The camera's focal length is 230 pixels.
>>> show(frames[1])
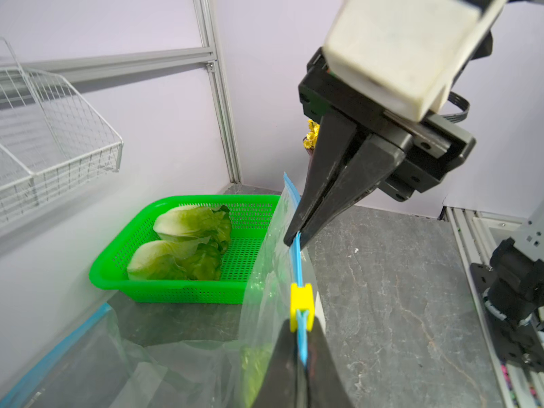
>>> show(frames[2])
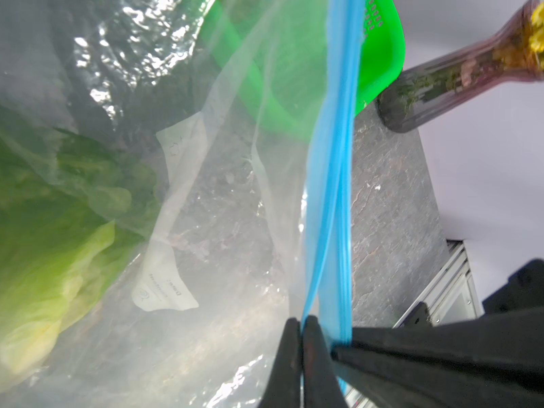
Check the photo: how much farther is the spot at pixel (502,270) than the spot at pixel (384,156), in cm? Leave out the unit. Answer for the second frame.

7.2

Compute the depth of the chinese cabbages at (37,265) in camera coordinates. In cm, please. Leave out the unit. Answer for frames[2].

20.5

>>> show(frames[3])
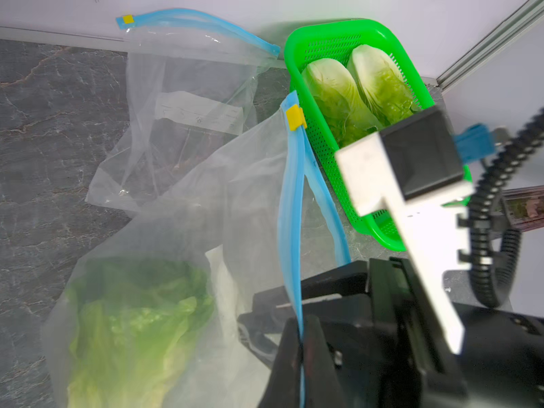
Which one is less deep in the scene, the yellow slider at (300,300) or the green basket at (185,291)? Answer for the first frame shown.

yellow slider

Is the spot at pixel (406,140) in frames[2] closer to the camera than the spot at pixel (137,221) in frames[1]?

yes

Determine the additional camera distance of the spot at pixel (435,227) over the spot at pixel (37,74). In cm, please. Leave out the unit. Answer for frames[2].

27.4

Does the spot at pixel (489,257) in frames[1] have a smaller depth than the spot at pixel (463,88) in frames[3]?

yes

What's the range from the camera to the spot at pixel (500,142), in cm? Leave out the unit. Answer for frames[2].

40.2

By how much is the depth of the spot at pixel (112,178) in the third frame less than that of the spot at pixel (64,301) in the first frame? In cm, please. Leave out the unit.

14.5

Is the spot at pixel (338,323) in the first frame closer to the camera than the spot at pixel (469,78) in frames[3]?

yes

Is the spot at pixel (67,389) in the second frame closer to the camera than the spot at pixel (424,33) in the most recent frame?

yes

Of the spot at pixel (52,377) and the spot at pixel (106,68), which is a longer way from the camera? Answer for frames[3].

spot at pixel (106,68)

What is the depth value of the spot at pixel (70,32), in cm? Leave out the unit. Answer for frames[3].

39.0

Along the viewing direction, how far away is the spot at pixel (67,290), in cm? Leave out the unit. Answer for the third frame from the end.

49.3

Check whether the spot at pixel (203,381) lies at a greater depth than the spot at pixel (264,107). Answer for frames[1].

no

